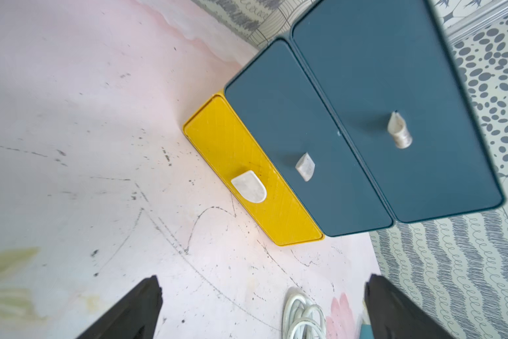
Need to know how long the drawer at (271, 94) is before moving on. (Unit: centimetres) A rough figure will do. Estimated 18 cm.
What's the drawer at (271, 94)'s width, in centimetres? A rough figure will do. roughly 7 cm
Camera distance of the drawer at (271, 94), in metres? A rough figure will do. 0.18 m, roughly.
